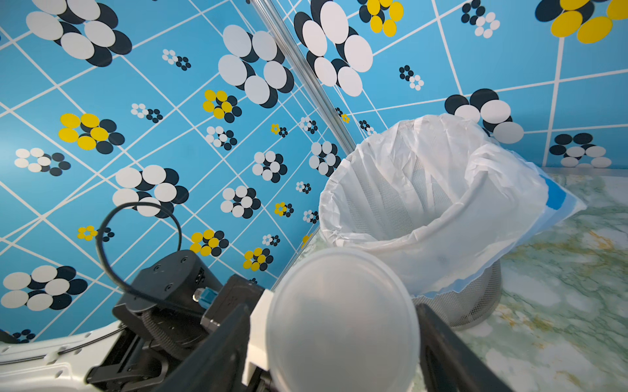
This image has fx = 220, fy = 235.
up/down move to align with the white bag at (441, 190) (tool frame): down: 8.9 cm
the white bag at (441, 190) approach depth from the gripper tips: 29.8 cm
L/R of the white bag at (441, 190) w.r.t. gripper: right
